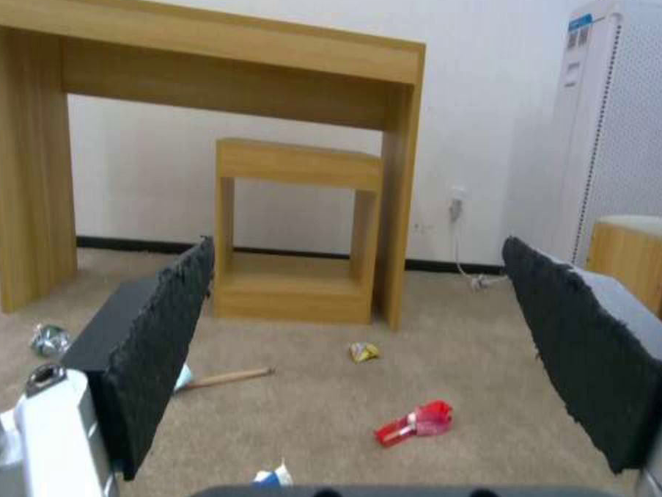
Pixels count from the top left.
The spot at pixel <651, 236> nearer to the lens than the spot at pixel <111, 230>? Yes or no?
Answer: Yes.
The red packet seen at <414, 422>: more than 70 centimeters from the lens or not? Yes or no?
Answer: Yes.
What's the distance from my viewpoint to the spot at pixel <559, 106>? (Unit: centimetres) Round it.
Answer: That's 157 centimeters.
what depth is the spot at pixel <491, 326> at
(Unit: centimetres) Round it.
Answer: 148 centimeters.
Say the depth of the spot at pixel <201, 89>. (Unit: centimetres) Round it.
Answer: It's about 145 centimeters away.
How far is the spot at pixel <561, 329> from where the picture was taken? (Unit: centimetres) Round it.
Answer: I'd estimate 9 centimeters.
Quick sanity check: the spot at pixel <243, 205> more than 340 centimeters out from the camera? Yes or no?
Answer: No.
